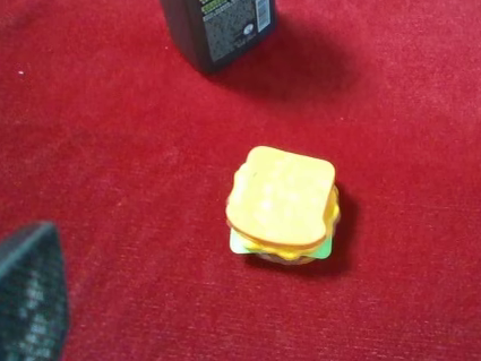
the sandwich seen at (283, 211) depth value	34.9 cm
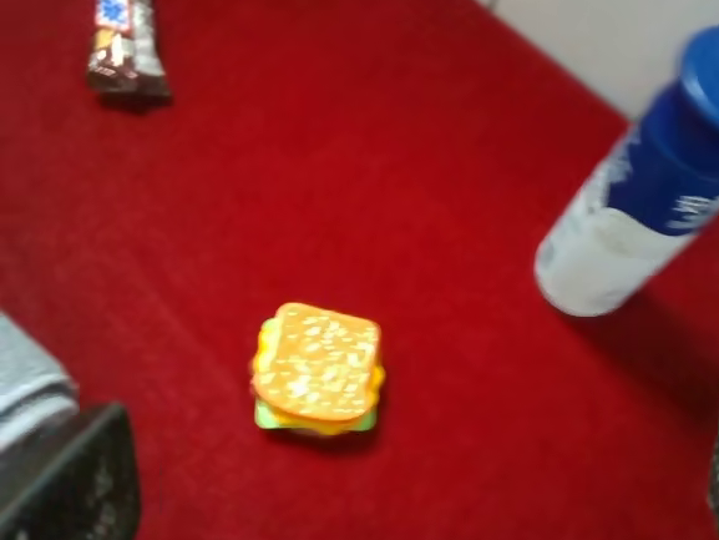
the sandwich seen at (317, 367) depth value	33.8 cm
